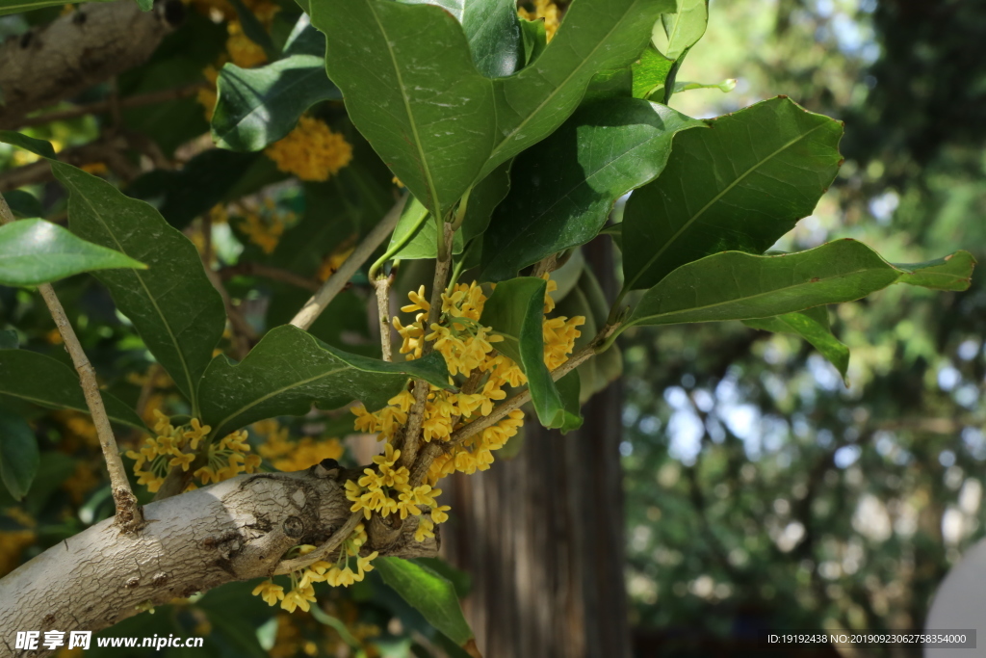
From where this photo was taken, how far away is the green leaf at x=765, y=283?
Close to 35.0 centimetres.
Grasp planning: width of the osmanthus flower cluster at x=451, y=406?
roughly 4.6 centimetres
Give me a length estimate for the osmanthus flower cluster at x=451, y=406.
Maybe 8.3 centimetres.
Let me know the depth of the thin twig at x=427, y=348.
I'd say 36.9 centimetres.
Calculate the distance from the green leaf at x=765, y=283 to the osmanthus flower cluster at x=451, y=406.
Approximately 9.4 centimetres.
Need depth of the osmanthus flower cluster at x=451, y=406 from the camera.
Depth: 34.9 centimetres.
